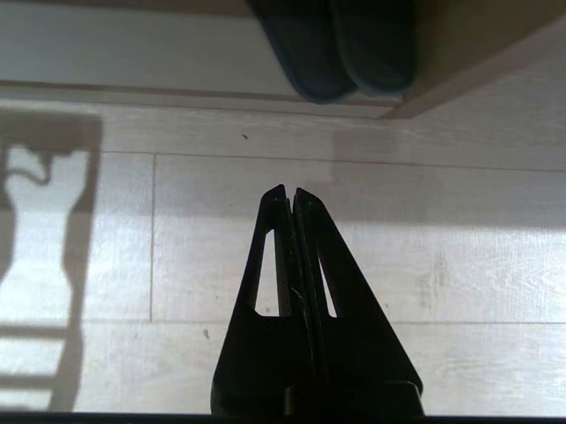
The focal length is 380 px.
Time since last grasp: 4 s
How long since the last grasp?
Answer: The last grasp was 4 seconds ago.
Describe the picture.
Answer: A black gripper points over a pale plank floor with shadows on the left, and two dark, rounded objects stick out over a ledge at the top.
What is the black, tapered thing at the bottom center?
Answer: It looks like the gripper, with its two fingers nearly closed.
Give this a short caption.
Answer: Gripper above a pale plank floor
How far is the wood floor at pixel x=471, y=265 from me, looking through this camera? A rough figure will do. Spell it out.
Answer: twenty inches
